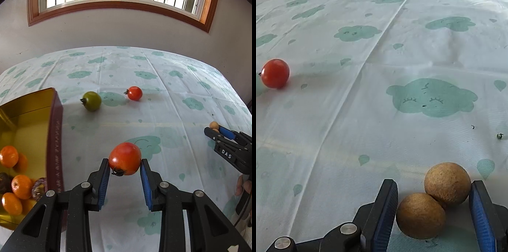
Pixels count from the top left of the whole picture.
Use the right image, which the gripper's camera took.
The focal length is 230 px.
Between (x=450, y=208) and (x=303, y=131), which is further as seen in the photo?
(x=303, y=131)

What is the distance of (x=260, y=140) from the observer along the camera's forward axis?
17.7 centimetres

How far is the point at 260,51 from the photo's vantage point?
29.7 centimetres

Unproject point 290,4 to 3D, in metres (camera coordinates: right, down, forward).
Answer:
(-0.230, -0.279, 0.449)

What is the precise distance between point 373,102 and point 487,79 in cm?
10.0

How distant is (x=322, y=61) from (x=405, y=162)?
0.520ft

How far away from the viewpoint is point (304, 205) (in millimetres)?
132

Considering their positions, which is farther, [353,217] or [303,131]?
[303,131]

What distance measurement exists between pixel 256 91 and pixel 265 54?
0.091 m

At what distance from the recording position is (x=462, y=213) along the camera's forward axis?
11.2 centimetres

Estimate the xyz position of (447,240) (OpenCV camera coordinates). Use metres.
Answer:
(0.032, 0.061, 0.104)

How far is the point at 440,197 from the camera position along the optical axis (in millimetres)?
106

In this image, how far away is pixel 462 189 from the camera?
104 millimetres

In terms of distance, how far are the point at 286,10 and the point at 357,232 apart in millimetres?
502

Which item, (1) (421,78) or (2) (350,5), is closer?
(1) (421,78)

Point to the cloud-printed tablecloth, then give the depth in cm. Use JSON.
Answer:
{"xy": [430, 44], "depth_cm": 22.8}

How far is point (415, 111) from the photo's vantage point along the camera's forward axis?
0.167 metres

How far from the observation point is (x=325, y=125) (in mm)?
173
